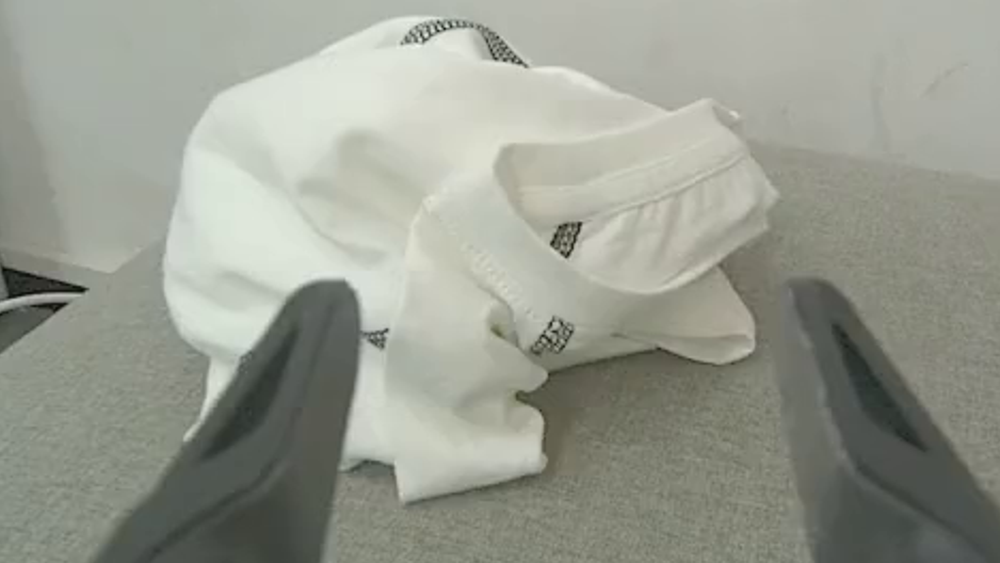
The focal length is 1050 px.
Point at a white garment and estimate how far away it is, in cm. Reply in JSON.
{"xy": [529, 210], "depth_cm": 29.0}
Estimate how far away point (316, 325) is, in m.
0.095
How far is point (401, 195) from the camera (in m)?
0.290
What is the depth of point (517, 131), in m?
0.292
